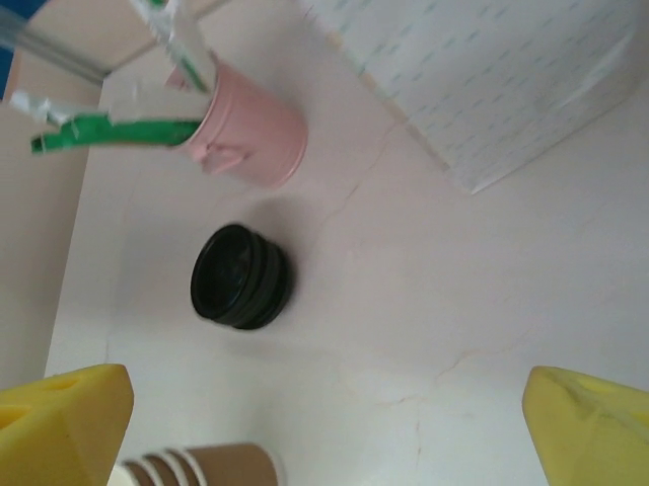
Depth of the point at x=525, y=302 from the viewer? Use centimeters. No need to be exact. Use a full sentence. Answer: In this image, the depth of the point at x=525, y=302 is roughly 26 cm.
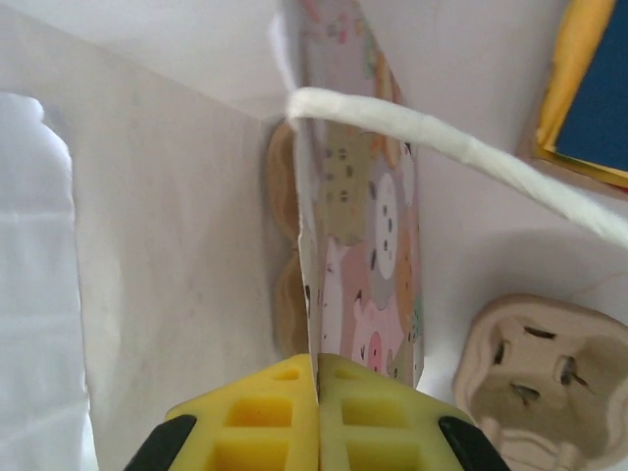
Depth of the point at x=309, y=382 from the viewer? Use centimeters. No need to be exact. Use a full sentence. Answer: In this image, the depth of the point at x=309, y=382 is roughly 8 cm.
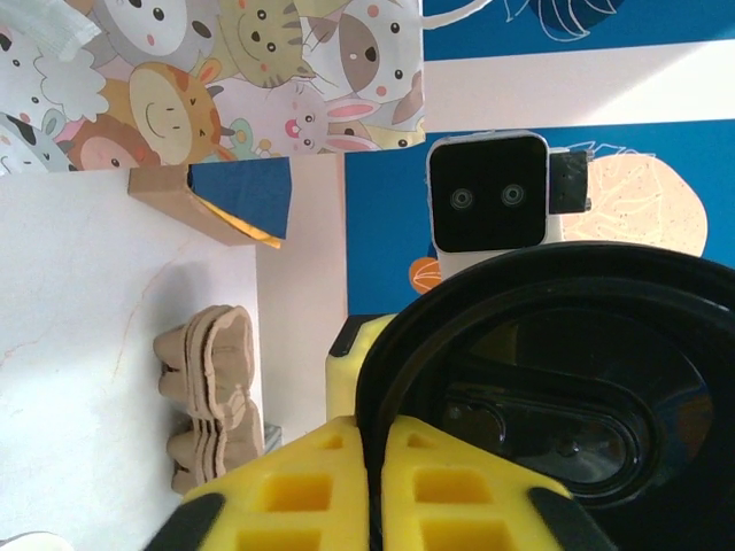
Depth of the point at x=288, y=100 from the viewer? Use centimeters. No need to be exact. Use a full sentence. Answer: In this image, the depth of the point at x=288, y=100 is roughly 23 cm.
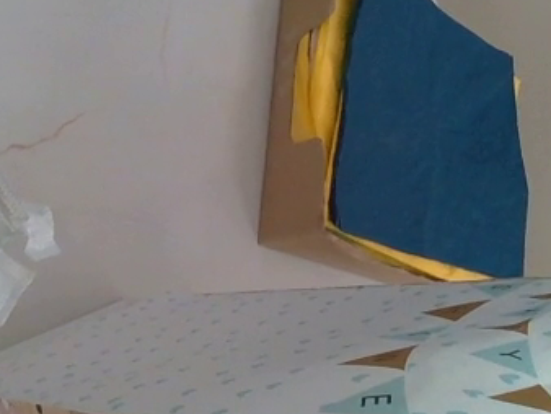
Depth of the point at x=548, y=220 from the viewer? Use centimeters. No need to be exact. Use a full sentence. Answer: In this image, the depth of the point at x=548, y=220 is roughly 67 cm.
